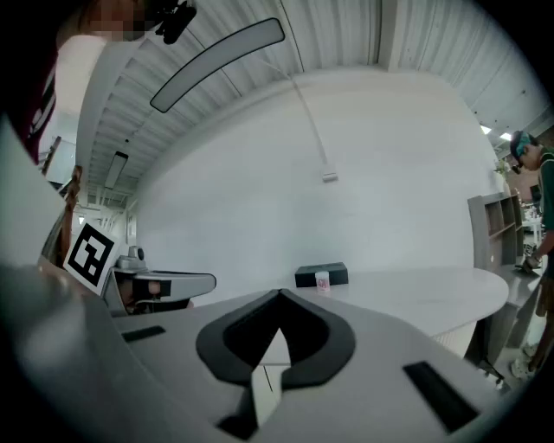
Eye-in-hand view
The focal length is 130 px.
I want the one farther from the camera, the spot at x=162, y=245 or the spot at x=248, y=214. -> The spot at x=162, y=245.
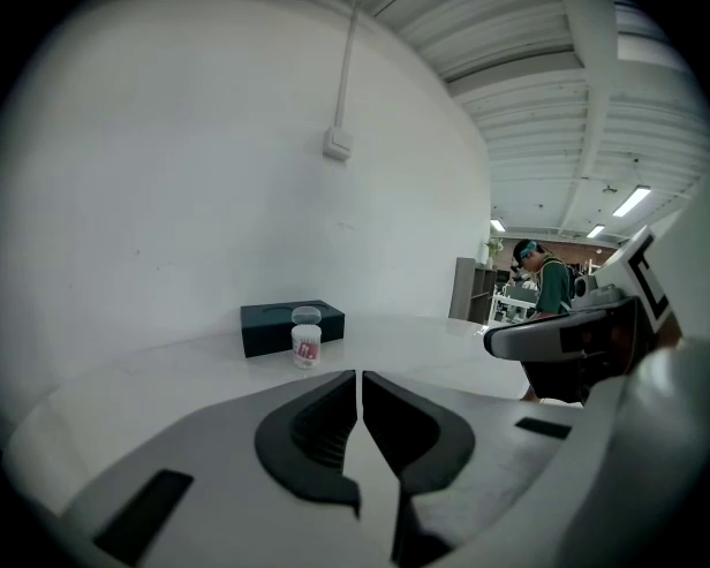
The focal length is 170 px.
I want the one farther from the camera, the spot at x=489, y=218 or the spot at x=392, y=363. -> The spot at x=489, y=218.
